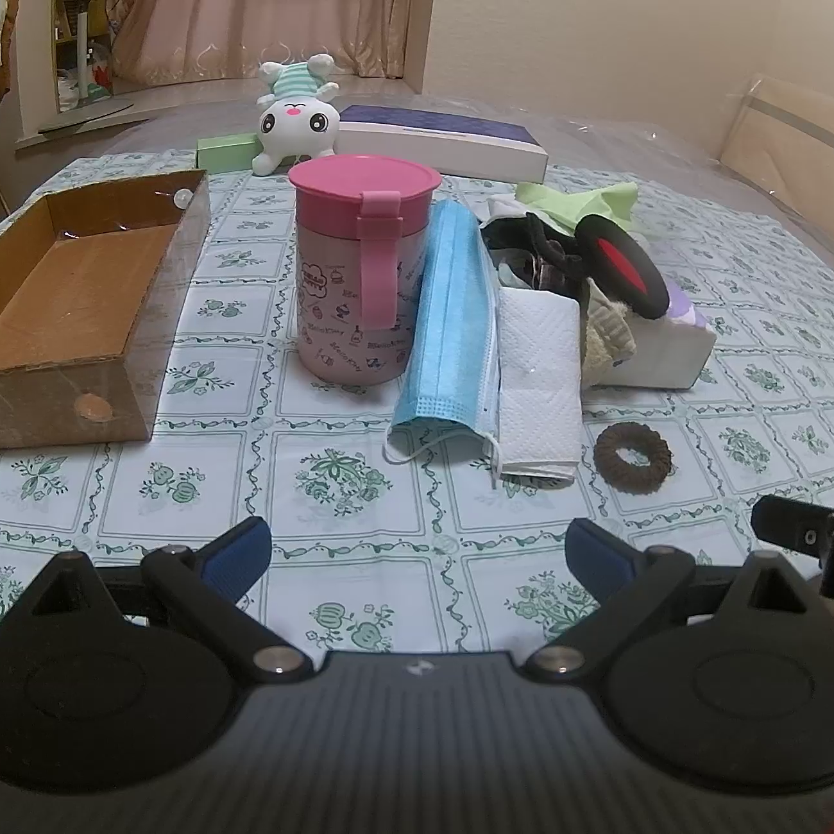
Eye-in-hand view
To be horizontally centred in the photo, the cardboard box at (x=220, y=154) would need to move right.
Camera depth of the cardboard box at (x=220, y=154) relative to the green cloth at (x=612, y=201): farther.
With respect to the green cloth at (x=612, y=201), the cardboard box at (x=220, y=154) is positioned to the left in the frame.
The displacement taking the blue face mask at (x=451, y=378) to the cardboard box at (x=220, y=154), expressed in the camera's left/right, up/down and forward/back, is 322 mm to the left, 365 mm up and 344 mm forward.
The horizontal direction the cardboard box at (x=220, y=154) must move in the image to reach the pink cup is right.
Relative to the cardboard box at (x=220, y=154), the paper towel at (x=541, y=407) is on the right in the image.
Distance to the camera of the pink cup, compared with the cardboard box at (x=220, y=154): closer.
